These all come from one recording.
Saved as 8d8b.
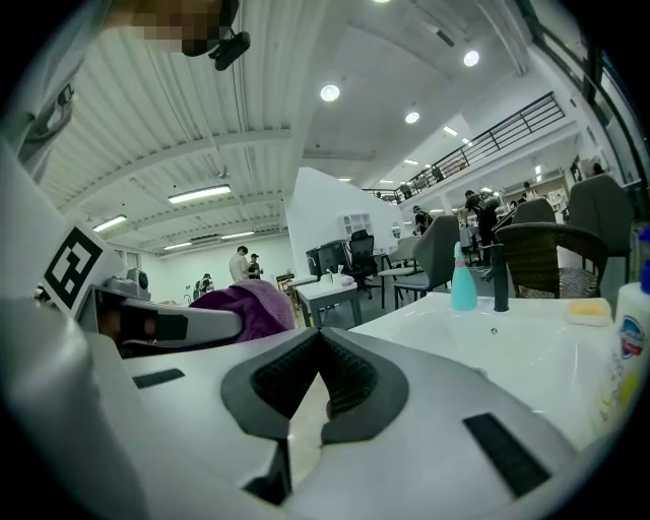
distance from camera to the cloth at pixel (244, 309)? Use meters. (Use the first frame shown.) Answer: 0.14 metres
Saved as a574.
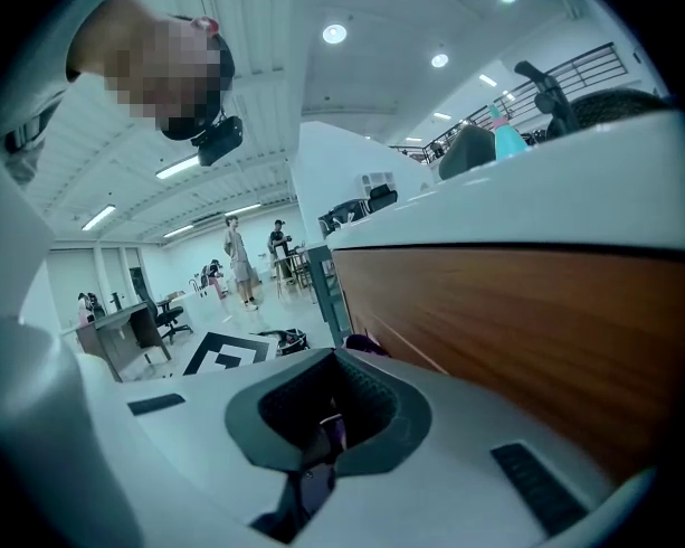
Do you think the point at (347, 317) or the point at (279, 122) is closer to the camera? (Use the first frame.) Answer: The point at (347, 317)
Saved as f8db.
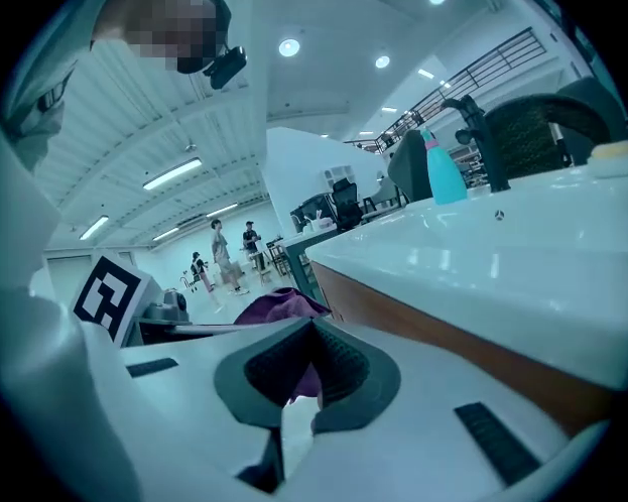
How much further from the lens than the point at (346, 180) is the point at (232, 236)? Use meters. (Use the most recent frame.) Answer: 2.15 metres
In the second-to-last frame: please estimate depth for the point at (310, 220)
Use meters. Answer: 2.93 metres
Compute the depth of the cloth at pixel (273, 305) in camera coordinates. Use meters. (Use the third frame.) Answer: 0.16 metres
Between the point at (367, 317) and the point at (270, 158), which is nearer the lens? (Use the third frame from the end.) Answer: The point at (367, 317)
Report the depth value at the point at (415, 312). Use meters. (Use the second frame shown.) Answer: 0.10 metres
